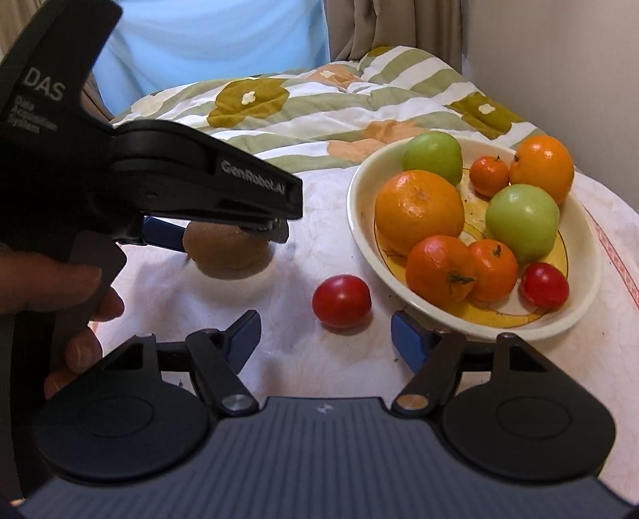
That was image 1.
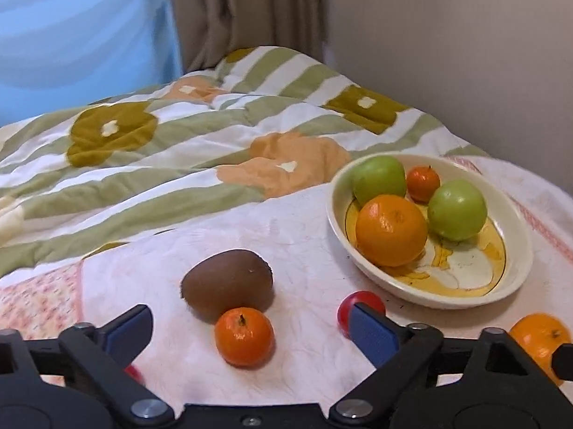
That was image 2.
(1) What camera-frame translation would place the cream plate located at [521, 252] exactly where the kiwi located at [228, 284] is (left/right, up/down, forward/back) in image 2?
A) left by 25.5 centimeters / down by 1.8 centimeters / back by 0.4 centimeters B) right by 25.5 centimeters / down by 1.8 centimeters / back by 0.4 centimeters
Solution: A) left by 25.5 centimeters / down by 1.8 centimeters / back by 0.4 centimeters
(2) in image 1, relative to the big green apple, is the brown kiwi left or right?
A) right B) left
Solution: B) left
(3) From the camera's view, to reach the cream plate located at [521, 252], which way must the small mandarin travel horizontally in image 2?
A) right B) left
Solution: A) right
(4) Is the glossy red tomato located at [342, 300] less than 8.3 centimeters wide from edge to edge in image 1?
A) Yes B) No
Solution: A) Yes
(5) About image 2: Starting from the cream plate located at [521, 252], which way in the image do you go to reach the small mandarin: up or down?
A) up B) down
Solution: B) down
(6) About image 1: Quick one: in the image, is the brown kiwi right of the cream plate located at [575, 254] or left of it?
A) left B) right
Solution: A) left
